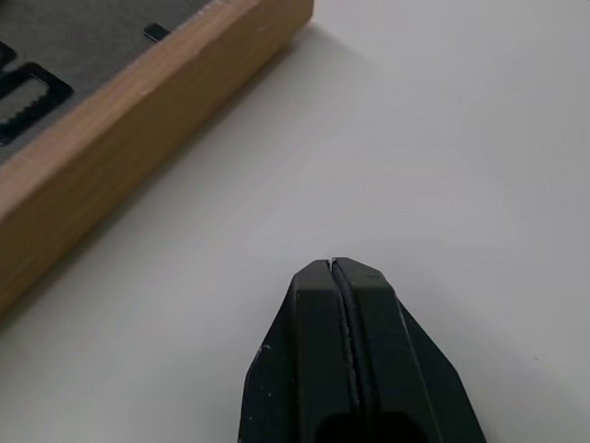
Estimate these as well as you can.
In terms of distance from the camera, does the point at column 354, row 348 exceed the point at column 229, row 47? Return a boolean.
Answer: False
depth from camera for the point at column 137, row 167
(Unit: inches)
Answer: Approximately 4.3 inches
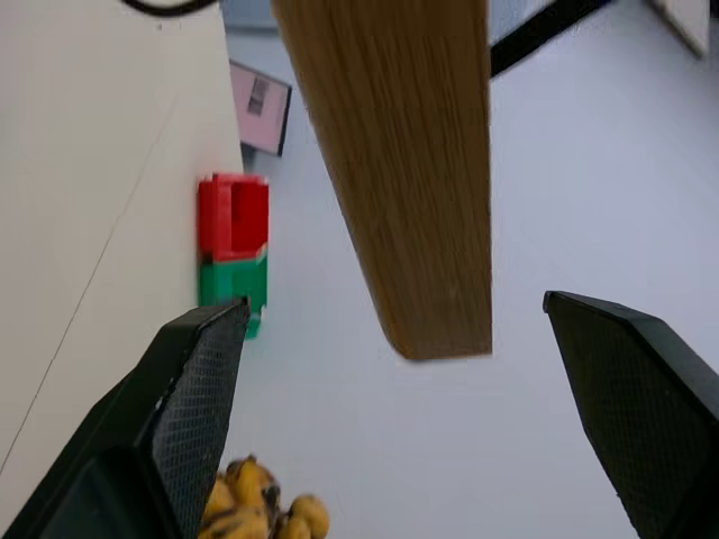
In terms of distance from the camera, does the point at column 442, row 255 exceed the point at column 91, row 275? Return a boolean.
Answer: False
depth from camera for the point at column 228, row 376
(Unit: inches)
Answer: Approximately 3.4 inches
